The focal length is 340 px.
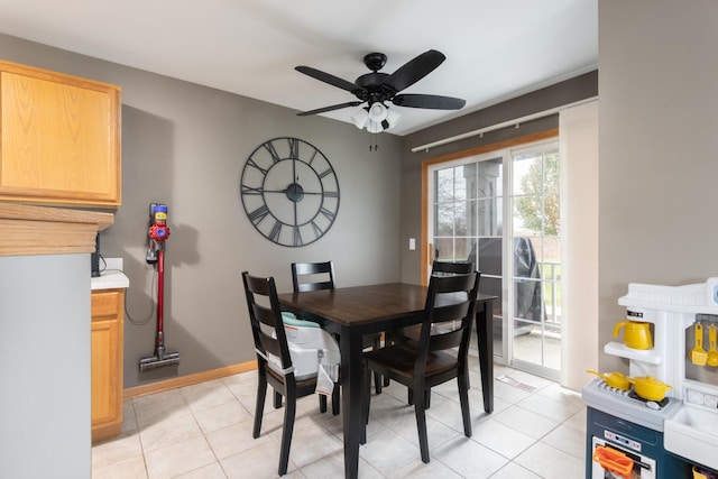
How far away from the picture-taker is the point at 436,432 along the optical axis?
2.07m

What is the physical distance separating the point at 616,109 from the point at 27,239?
81.4 inches

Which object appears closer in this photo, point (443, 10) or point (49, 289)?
point (49, 289)

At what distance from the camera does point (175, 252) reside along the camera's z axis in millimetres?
2725

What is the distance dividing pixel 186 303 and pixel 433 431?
207 cm

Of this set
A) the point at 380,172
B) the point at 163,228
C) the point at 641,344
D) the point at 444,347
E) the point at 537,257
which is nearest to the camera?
the point at 641,344

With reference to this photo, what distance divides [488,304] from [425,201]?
1.85 metres

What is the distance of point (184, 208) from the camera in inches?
109

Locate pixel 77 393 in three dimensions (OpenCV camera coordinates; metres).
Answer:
(-0.50, 0.27, 0.61)

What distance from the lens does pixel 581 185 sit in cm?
251

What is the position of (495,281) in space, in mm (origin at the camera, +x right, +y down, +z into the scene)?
(1298, 395, 3277)

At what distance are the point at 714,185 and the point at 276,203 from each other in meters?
2.87

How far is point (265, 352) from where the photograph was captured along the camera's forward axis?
1873 millimetres

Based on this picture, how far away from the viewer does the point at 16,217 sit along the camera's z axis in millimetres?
538

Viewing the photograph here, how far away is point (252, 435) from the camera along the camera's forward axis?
6.59 ft

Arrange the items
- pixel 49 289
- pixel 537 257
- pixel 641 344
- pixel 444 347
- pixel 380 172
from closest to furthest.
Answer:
pixel 49 289 → pixel 641 344 → pixel 444 347 → pixel 537 257 → pixel 380 172

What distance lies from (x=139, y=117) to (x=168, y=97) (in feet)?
0.91

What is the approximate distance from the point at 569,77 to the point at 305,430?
10.5ft

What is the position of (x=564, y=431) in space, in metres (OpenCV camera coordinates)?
(1.24, 1.15, 2.07)

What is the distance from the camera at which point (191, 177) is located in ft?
9.20

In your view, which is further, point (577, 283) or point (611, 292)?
point (577, 283)

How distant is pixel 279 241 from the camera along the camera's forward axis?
3256 millimetres

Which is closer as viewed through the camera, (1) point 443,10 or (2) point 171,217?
(1) point 443,10
